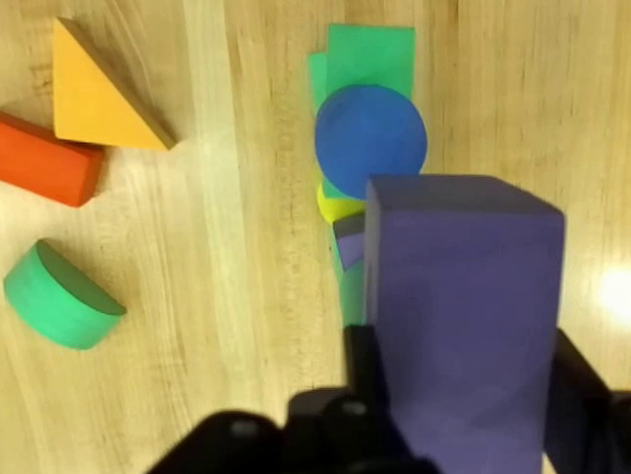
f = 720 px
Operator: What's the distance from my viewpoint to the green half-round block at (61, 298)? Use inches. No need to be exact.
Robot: Around 19 inches.
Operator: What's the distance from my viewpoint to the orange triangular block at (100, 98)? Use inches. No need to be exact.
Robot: Around 18 inches.
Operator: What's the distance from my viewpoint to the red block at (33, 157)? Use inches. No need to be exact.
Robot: Around 18 inches.
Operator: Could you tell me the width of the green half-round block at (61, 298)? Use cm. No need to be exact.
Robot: I'd put it at 5 centimeters.
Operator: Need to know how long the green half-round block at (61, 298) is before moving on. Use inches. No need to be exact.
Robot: close to 3 inches
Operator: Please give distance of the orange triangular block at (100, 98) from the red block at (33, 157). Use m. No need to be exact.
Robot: I'd say 0.06 meters.
